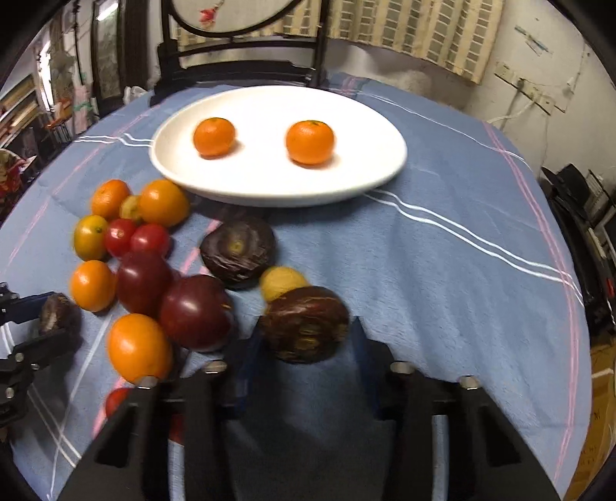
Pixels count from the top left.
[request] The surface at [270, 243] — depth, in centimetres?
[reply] Approximately 13.1 centimetres.
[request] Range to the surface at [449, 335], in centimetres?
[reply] Its depth is about 12.5 centimetres.
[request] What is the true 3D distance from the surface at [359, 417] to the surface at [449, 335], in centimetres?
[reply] I'd say 7.5 centimetres.
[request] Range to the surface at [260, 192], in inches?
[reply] Roughly 5.2 inches.
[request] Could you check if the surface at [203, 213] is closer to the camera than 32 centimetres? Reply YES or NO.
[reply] YES
